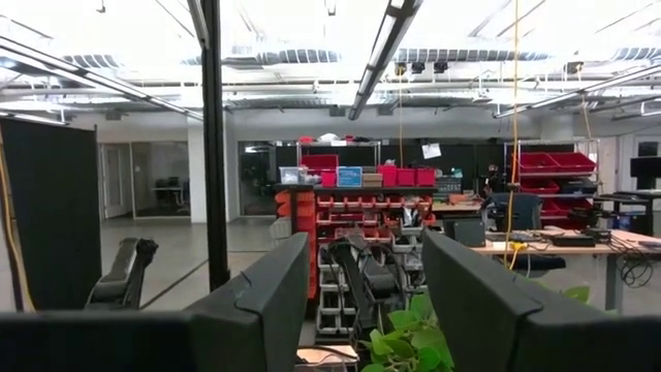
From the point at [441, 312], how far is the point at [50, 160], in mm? ~3188 millimetres.
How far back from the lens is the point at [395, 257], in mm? ~2461 millimetres.
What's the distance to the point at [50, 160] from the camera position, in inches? ~96.4 inches.
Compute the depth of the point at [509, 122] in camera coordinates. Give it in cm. ~551.3 centimetres.
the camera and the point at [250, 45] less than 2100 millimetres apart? No.
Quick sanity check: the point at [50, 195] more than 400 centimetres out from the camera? No.
